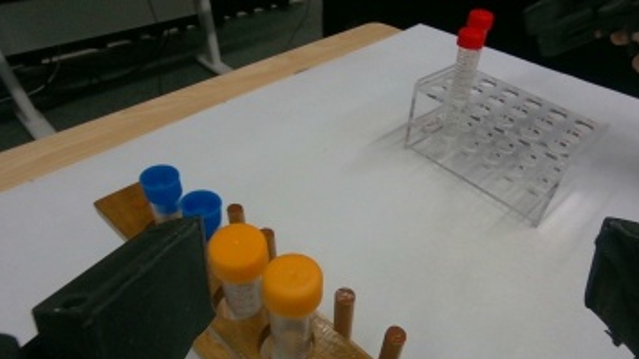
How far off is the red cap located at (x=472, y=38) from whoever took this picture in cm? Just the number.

30.8

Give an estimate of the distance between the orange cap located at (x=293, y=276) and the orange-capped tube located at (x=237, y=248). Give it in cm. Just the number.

2.6

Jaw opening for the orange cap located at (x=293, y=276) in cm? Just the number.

2.0

